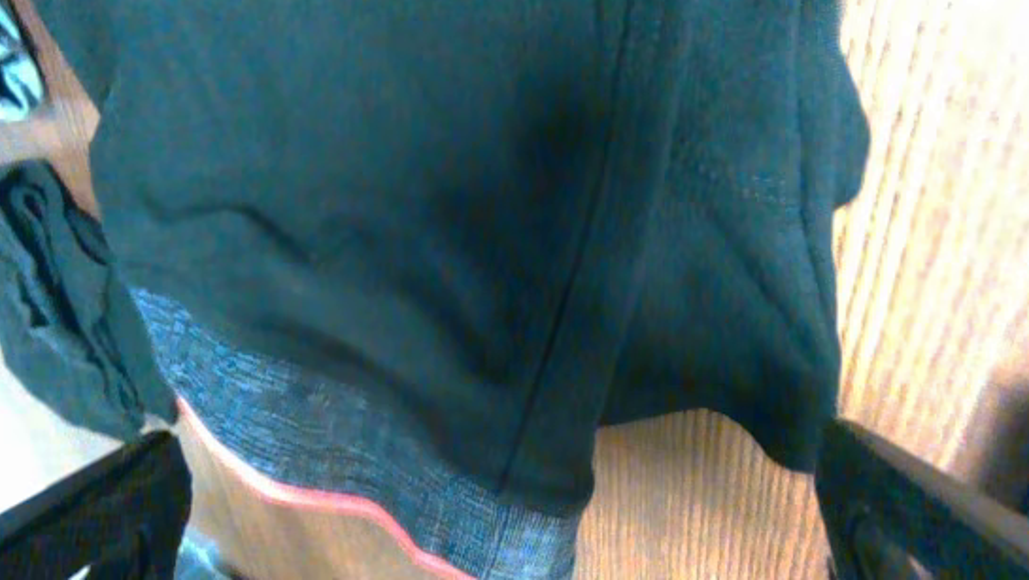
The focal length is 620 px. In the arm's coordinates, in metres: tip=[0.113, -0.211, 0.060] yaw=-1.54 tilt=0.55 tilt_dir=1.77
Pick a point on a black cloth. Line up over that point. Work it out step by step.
Black cloth: pixel (476, 157)
Where the gripper would land: (579, 327)
Offset right in the picture ≈ -0.028 m
Offset up in the picture ≈ 0.029 m
Picture right, in the arm's axes = (cos(yaw), sin(yaw)) = (cos(-1.54), sin(-1.54)) = (0.031, -1.000)
Picture up, in the arm's axes = (-sin(yaw), cos(yaw)) = (1.000, 0.031)
Move = offset right × picture right + offset up × picture up = -0.028 × (0.031, -1.000) + 0.029 × (1.000, 0.031) = (0.028, 0.029) m
Target = tip + move = (0.113, -0.211) + (0.028, 0.029) = (0.141, -0.182) m
Distance to move = √(0.028² + 0.029²) = 0.040 m
Already lined up (within 0.02 m)? 0.040 ≥ 0.02, so no
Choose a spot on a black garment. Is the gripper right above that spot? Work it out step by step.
Black garment: pixel (57, 307)
Where the gripper would land: (579, 327)
Offset right in the picture ≈ -0.260 m
Offset up in the picture ≈ -0.095 m (as if seen from straight overhead; perspective puts the point's pixel above the landing spot)
Picture right, in the arm's axes = (cos(yaw), sin(yaw)) = (cos(-1.54), sin(-1.54)) = (0.031, -1.000)
Picture up, in the arm's axes = (-sin(yaw), cos(yaw)) = (1.000, 0.031)
Move = offset right × picture right + offset up × picture up = -0.260 × (0.031, -1.000) + (-0.095) × (1.000, 0.031) = (-0.103, 0.257) m
Target = tip + move = (0.113, -0.211) + (-0.103, 0.257) = (0.010, 0.046) m
Distance to move = √((-0.103)² + 0.257²) = 0.277 m
Lined up (within 0.02 m)? 0.277 ≥ 0.02, so no
